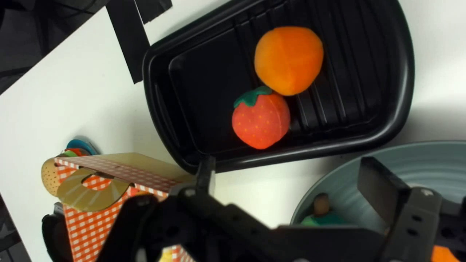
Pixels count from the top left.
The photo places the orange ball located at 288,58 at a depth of 198 millimeters.
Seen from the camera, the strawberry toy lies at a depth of 217 millimeters.
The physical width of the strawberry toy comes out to 50 millimeters.
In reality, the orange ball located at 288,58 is 52 millimeters wide.
